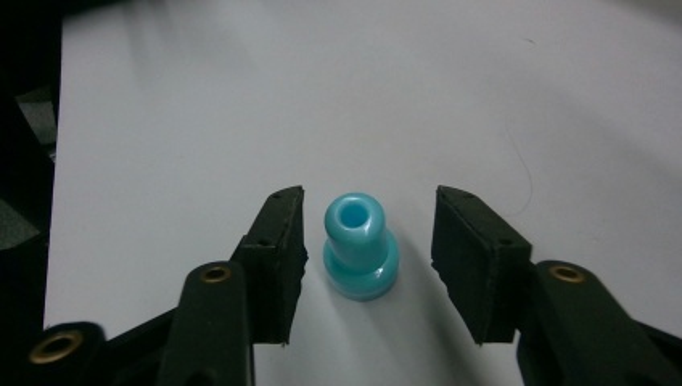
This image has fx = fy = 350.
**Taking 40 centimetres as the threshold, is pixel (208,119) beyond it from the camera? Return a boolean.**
false

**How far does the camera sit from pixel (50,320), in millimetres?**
133 millimetres

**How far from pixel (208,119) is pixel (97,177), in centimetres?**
6.2 centimetres

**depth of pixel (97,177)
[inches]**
6.9 inches

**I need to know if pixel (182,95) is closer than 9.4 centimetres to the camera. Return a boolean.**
false

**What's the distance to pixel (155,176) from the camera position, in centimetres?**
16.9 centimetres

